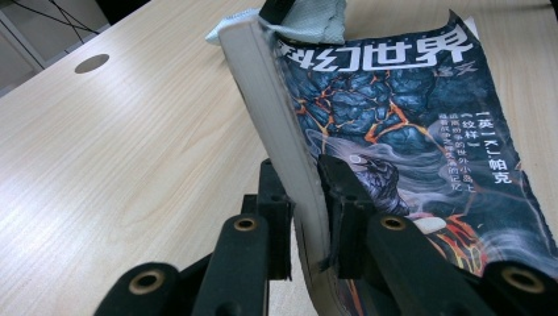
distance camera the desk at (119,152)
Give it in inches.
9.8 inches.

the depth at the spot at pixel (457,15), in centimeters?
28.8 centimeters.

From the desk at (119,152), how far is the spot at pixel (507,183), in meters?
0.284 meters.

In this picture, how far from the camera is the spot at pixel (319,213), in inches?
3.1 inches.

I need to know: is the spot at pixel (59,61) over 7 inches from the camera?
Yes.

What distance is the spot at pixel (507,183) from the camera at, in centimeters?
15.7 centimeters.

